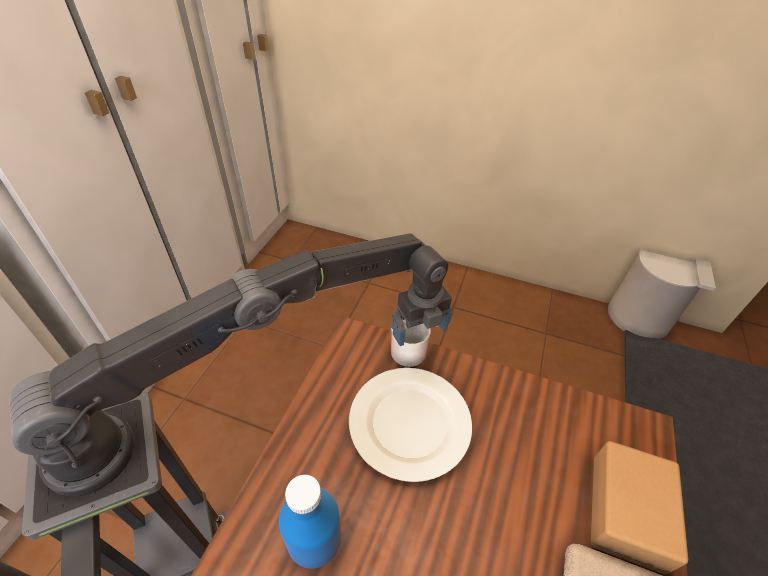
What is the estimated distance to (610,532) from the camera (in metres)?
0.758

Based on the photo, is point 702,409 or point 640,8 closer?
point 640,8

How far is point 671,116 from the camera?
164.8 cm

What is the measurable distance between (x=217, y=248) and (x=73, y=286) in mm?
676

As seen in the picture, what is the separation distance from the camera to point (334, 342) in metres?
1.116

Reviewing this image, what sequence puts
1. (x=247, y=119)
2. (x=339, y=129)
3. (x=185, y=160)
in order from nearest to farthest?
(x=185, y=160)
(x=247, y=119)
(x=339, y=129)

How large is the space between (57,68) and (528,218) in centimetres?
181.2

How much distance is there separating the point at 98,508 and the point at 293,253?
1867 mm

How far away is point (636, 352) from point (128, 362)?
208.1cm

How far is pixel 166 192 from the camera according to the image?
5.272 ft

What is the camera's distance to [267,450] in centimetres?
91.9

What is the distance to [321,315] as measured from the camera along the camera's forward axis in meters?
2.177

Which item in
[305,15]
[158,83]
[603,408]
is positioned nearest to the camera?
[603,408]

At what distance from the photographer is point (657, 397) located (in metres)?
1.897

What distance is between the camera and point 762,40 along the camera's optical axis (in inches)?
55.99

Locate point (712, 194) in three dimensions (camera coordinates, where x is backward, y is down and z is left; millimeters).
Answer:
(-1777, -367, -1288)

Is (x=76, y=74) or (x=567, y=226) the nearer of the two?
(x=76, y=74)

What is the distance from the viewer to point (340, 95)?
204.6 cm

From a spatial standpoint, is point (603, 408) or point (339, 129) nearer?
point (603, 408)

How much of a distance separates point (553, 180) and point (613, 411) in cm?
123.1

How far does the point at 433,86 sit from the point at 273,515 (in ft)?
5.505

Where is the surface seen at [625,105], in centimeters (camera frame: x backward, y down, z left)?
(-167.6, -67.5, -89.3)

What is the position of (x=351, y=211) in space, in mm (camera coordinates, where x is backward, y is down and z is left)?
(-2482, -419, 178)
